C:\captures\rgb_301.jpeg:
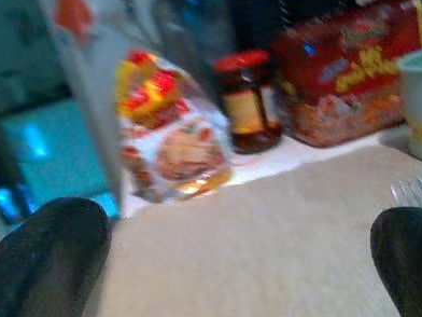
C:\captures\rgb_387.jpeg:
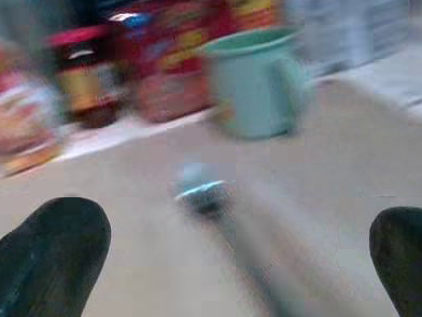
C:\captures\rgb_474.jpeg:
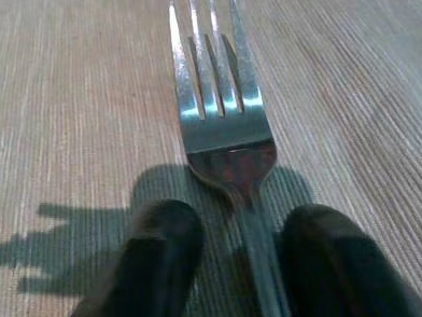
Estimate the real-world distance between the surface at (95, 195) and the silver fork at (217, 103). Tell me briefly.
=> It's about 48 mm.
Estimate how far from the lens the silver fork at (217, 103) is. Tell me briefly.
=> The camera is 142 mm from the silver fork at (217, 103).
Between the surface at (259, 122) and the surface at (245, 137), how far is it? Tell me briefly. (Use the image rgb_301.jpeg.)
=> Close to 24 mm.
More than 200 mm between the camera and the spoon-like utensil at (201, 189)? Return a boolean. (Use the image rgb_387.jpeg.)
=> true
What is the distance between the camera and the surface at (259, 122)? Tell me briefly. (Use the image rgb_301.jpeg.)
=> Around 504 mm.
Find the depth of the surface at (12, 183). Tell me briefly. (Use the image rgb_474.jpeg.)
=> Approximately 133 mm.
